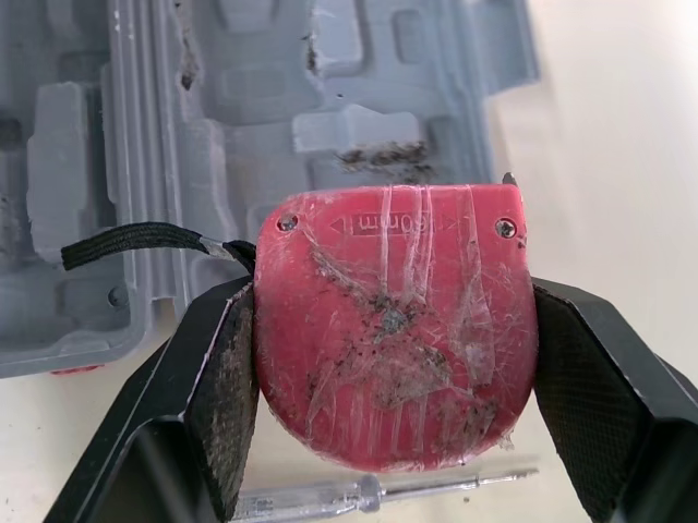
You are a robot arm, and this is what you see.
Input: checking depth order, the point at (x=250, y=369) or the point at (x=340, y=95) nearer the camera? Reply in plain English.
Output: Weighing the point at (x=250, y=369) against the point at (x=340, y=95) for camera distance, the nearer is the point at (x=250, y=369).
Input: The point at (x=375, y=279) is how far from the camera? Reply in plain English.
Output: From the lens, the point at (x=375, y=279) is about 8.4cm away.
Input: Tell me how far into the scene the point at (x=50, y=77) sits, measured from the camera. Reply in plain English.
Output: The estimated depth of the point at (x=50, y=77) from the camera is 15.6cm.
Input: Tell me the distance from the camera to the point at (x=256, y=63). Reply in plain English.
Output: The point at (x=256, y=63) sits 16.2cm from the camera.
